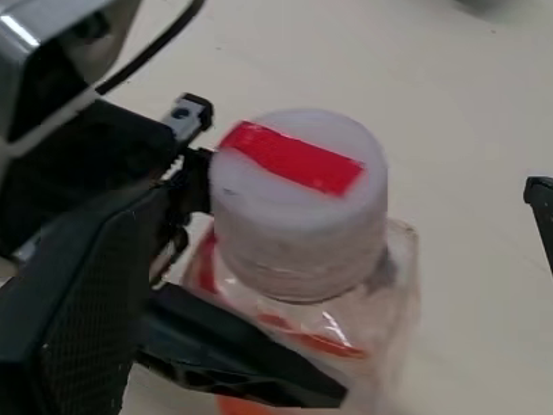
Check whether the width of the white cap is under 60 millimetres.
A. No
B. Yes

B

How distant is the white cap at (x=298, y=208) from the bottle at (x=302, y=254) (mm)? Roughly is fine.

10 millimetres

